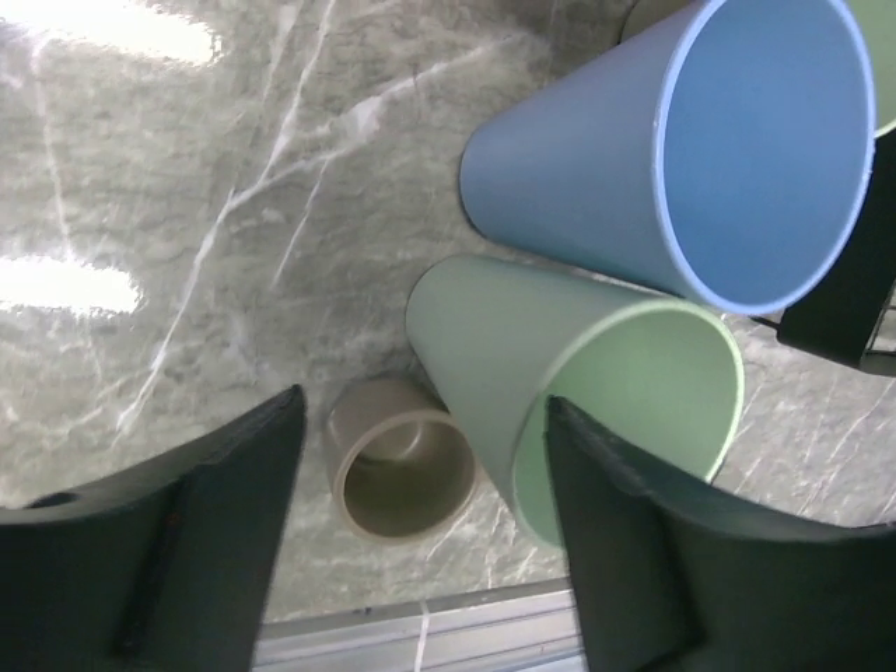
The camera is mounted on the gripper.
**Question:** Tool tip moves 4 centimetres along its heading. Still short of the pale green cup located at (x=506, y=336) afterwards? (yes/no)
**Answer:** no

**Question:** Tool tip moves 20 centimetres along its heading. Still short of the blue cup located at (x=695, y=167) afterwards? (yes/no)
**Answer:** no

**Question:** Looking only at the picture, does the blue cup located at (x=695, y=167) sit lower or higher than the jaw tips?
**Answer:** In the picture, the blue cup located at (x=695, y=167) appears higher than the jaw tips.

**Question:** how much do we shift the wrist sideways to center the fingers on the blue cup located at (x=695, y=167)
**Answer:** Something like 9.8 centimetres right.

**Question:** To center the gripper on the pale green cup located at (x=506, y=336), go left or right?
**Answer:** Right, no doubt.

